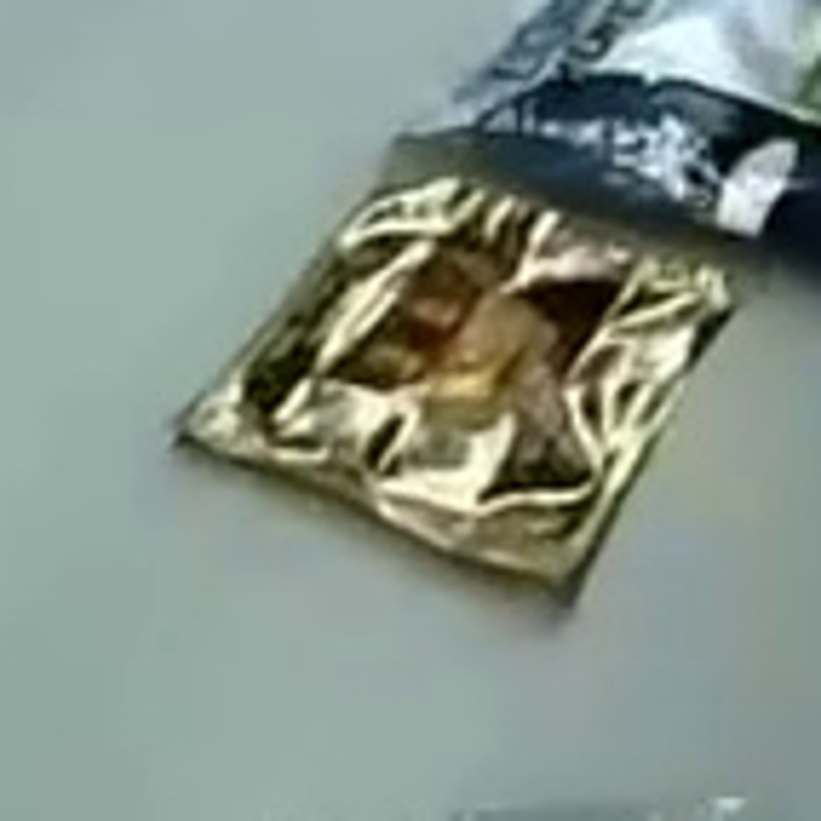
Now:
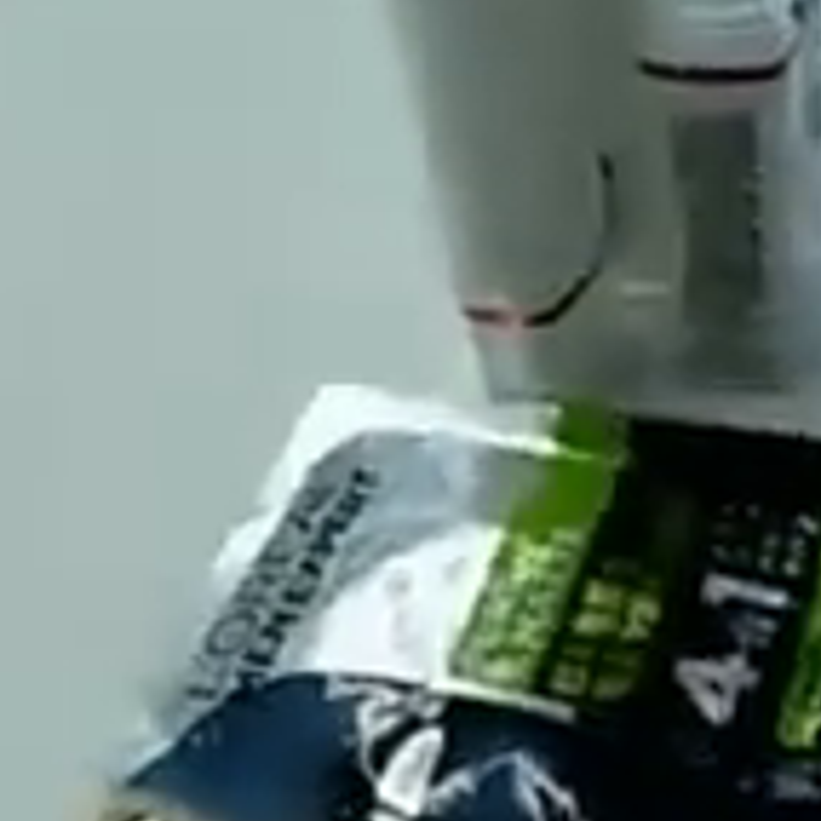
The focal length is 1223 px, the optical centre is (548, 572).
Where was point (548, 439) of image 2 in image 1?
out of view
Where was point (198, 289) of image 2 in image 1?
out of view
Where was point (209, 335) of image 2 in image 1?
out of view
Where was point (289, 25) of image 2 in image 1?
out of view
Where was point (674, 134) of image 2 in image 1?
out of view
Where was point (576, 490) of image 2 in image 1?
out of view
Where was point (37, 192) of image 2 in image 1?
out of view
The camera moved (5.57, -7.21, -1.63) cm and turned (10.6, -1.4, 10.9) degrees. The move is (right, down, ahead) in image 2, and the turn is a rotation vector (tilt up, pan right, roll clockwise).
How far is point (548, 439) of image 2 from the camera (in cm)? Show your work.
Match in image 1: out of view, so can't triangulate
Depth ≈ 26.9 cm
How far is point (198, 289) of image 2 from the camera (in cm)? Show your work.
Match in image 1: out of view, so can't triangulate
Depth ≈ 34.3 cm
